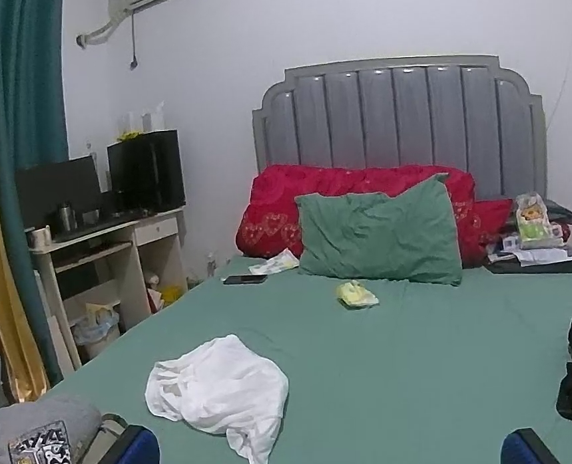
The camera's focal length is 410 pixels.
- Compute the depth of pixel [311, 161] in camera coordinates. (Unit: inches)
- 81.5 inches
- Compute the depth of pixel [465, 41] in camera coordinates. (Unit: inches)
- 69.0 inches
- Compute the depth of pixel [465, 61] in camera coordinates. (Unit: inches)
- 68.0 inches
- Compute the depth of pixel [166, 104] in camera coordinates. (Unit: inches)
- 91.6 inches
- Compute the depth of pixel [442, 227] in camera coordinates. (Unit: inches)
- 48.9 inches
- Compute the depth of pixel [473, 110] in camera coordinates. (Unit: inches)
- 69.0 inches
